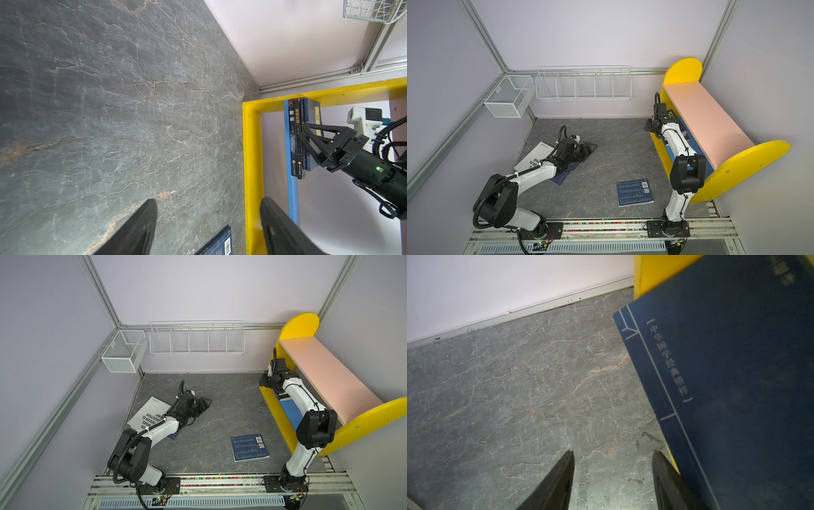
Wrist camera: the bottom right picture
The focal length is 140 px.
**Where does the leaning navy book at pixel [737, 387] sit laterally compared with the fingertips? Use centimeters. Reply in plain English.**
About 6.0 centimeters to the right.

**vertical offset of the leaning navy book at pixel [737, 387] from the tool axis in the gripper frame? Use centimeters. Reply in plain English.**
5.3 centimeters up in the tool frame.

